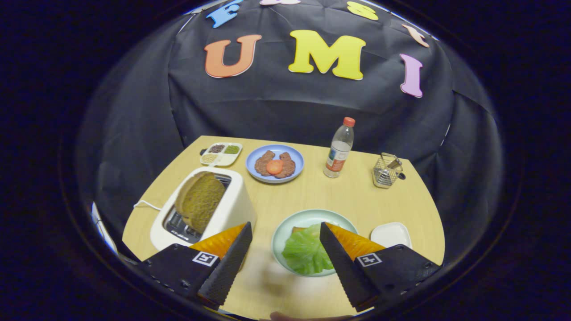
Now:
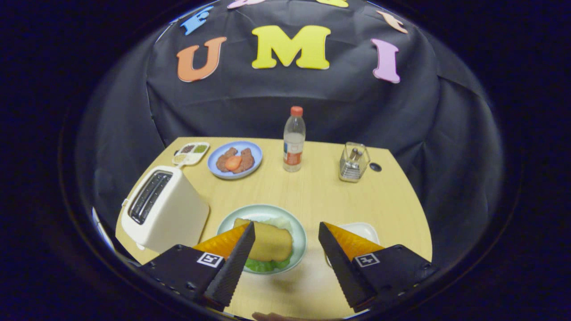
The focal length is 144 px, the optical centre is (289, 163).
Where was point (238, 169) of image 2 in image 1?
[281, 173]
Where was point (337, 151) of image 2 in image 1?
[369, 160]
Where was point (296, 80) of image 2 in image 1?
[331, 88]
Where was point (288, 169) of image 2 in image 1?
[329, 175]
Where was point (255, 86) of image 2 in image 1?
[291, 90]
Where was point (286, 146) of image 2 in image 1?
[334, 154]
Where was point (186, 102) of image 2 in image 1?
[212, 99]
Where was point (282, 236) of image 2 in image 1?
hidden
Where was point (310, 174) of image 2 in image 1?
[348, 180]
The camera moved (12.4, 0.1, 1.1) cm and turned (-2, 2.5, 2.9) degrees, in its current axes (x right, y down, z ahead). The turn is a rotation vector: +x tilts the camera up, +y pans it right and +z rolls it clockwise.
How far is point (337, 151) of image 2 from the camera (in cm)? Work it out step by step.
In image 1: (369, 160)
Lens distortion: too large to triangulate
Depth ≈ 59.1 cm
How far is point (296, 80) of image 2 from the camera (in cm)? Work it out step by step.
In image 1: (331, 88)
Lens distortion: too large to triangulate
Depth ≈ 56.0 cm
